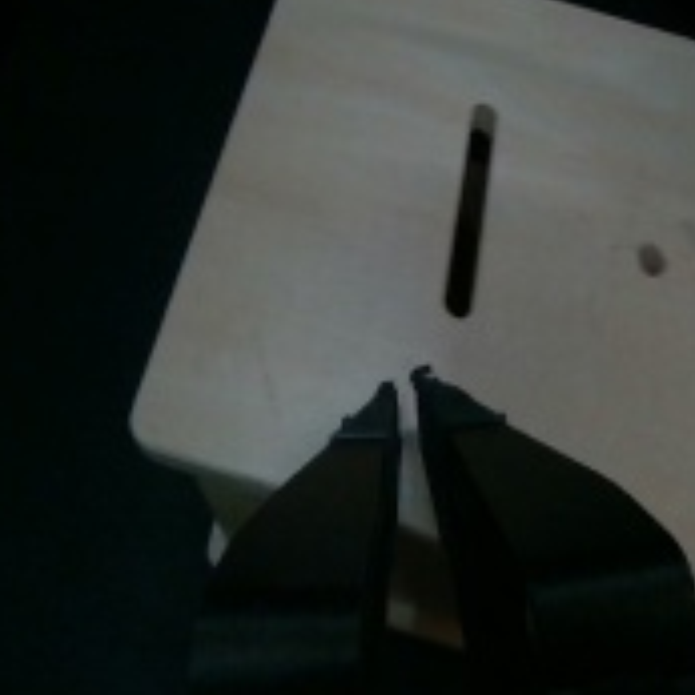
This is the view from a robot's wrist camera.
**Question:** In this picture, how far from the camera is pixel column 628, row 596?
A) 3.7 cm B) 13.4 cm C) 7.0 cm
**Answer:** C) 7.0 cm

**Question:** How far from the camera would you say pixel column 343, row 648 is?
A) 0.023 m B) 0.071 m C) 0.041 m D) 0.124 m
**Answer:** B) 0.071 m

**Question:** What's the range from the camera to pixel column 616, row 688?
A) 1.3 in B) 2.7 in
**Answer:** B) 2.7 in

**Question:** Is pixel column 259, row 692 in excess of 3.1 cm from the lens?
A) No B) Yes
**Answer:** B) Yes

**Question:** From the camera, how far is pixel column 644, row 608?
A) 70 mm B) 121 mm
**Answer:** A) 70 mm

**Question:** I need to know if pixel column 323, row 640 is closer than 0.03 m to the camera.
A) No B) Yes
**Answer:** A) No

